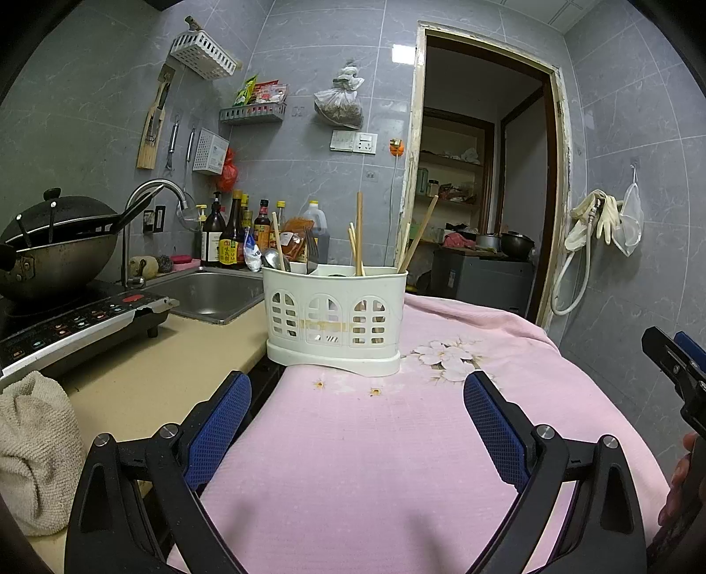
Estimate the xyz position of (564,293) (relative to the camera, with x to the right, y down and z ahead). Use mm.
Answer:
(931, -18, 937)

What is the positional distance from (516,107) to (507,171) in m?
0.551

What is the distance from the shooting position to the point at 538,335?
482 millimetres

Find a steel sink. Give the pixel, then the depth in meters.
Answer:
(212, 296), 0.788 meters

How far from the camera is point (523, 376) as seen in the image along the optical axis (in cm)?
34.3

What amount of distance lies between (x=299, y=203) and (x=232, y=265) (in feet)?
1.135

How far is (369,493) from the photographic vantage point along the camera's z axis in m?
0.155

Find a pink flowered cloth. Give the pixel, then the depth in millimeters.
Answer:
(397, 464), 185 millimeters

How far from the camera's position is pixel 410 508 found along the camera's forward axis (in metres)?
0.142

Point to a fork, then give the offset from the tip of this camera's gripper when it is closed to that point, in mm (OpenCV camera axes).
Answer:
[311, 252], offset (-58, -97, 233)

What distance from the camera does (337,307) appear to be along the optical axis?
310mm

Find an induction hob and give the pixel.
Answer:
(75,322)

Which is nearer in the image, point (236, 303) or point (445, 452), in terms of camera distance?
point (445, 452)

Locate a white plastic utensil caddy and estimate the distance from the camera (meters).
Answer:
(334, 316), 0.313 meters

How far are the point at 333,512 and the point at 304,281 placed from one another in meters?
0.238

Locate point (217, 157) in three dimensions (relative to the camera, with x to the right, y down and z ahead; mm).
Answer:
(-493, -504, 787)

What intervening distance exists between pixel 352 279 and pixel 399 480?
0.207 m

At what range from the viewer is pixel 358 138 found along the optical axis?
887mm

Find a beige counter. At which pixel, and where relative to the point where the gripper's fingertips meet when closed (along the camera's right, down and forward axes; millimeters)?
(168, 367), offset (-220, 47, 126)

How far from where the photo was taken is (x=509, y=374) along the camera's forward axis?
1.160 ft

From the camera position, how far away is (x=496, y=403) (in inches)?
3.17

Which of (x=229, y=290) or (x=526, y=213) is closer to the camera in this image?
(x=229, y=290)

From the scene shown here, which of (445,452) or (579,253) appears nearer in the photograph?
(445,452)
